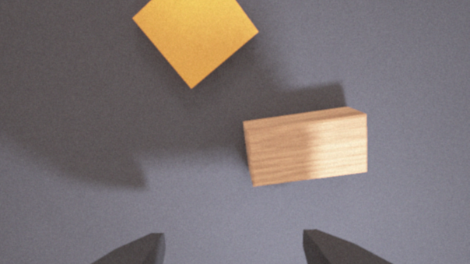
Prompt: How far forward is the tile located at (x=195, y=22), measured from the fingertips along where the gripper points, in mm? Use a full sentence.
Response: Moving straight along its axis, the tool tip reaches the level of the tile located at (x=195, y=22) after 28 mm.

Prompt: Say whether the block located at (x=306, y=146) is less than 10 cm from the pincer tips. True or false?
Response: true

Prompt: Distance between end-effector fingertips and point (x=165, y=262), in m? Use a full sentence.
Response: The distance from the fingertips to point (x=165, y=262) is 0.074 m.

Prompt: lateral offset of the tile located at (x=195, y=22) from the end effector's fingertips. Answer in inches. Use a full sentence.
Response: Compared with the fingertips, the tile located at (x=195, y=22) sits off to the side by 0.8 in left.

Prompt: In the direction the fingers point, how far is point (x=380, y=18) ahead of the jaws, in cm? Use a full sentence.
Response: Point (x=380, y=18) lies ahead of the gripper tips, along the gripper axis, by 4.0 cm.

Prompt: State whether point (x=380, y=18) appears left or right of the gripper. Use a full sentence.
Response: Horizontally, point (x=380, y=18) is offset from the gripper to the right.

